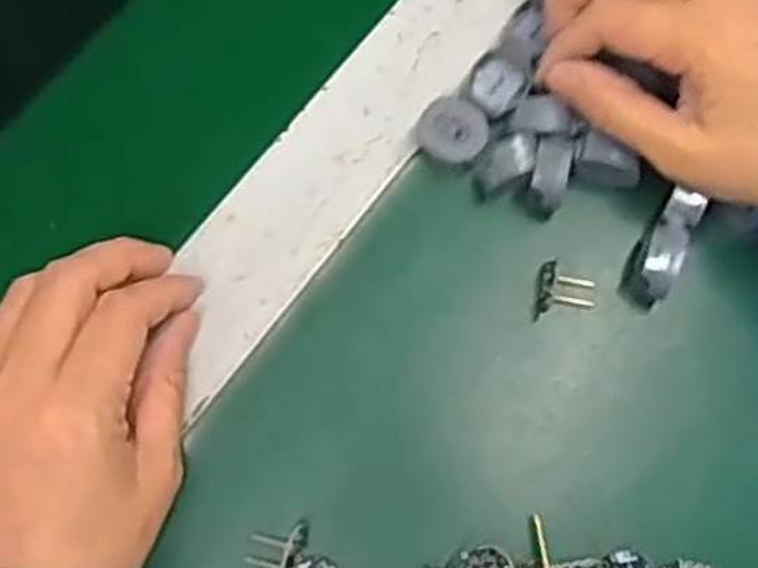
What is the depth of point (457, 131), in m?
0.402
